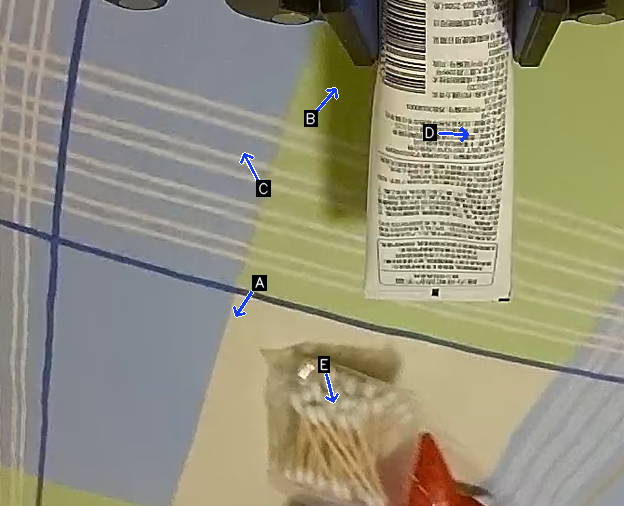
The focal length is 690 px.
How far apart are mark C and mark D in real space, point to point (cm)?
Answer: ~11.2cm
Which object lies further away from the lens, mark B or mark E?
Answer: mark E
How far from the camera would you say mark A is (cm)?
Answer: ~28.3cm
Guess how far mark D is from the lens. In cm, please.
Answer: ~14.3cm
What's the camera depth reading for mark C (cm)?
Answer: ~23.9cm
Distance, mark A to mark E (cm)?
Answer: ~5.2cm
